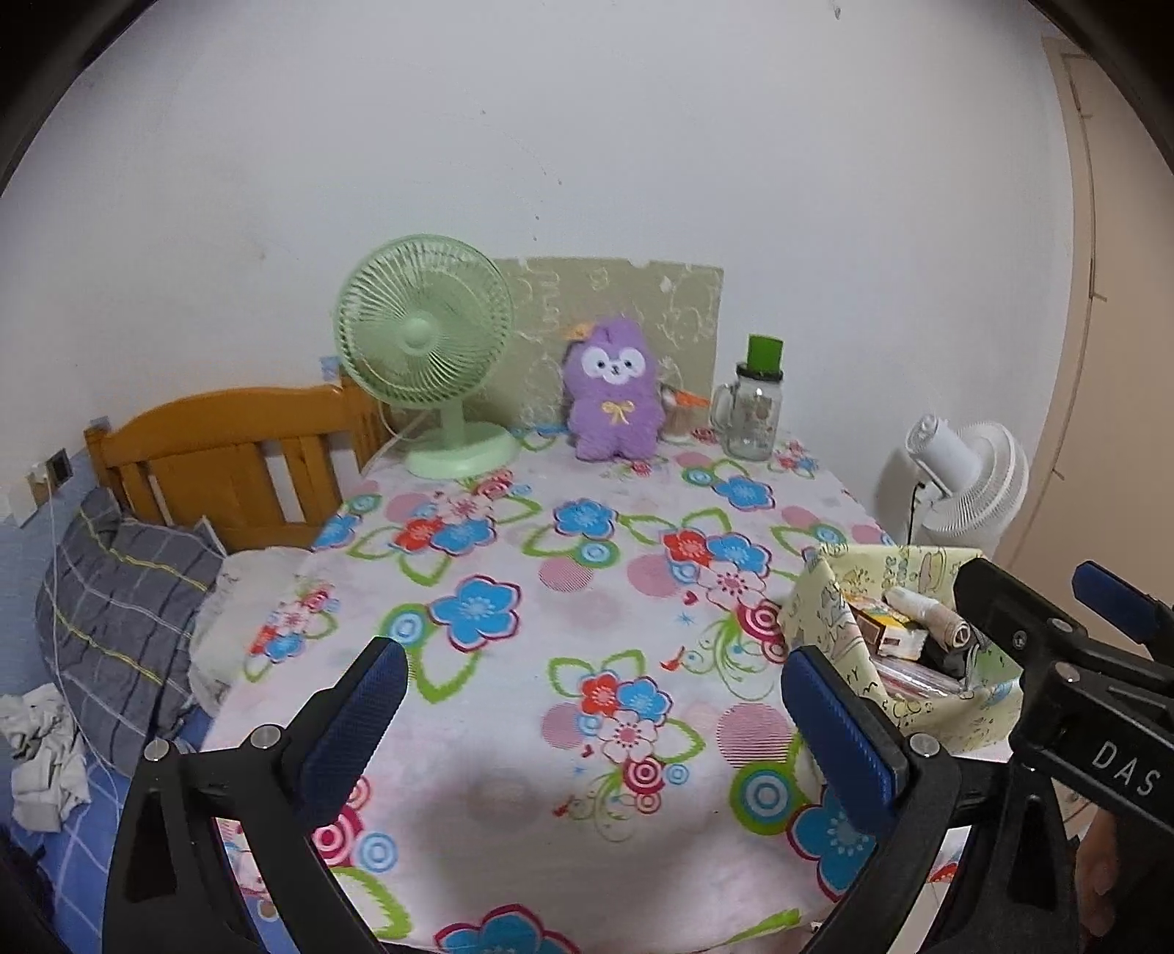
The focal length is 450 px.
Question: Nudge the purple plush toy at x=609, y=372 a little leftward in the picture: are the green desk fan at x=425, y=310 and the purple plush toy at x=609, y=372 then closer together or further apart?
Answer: Closer together

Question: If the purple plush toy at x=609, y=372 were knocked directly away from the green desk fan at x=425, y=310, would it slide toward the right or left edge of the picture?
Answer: Right

